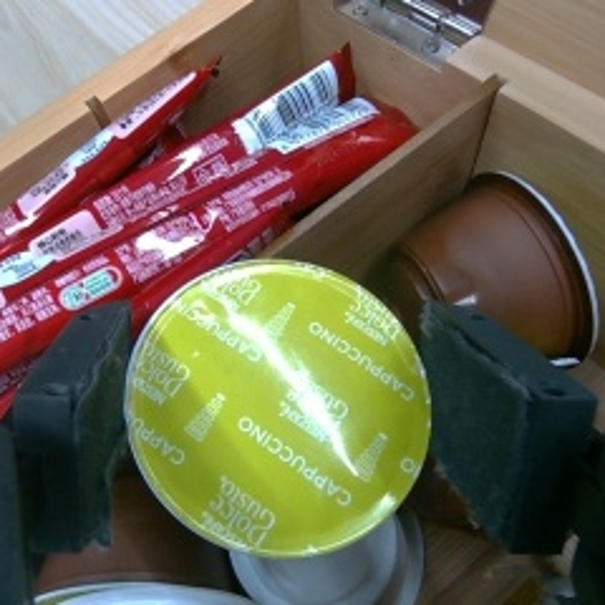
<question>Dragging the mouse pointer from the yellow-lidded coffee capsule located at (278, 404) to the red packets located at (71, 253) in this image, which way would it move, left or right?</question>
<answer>Left</answer>
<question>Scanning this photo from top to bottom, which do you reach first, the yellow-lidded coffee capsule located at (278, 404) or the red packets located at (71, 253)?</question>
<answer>The red packets</answer>
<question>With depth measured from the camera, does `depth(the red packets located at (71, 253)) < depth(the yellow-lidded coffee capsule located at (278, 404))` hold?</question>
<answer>No</answer>
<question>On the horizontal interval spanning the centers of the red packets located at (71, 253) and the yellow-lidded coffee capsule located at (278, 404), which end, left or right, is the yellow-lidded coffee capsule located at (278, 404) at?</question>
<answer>Right</answer>
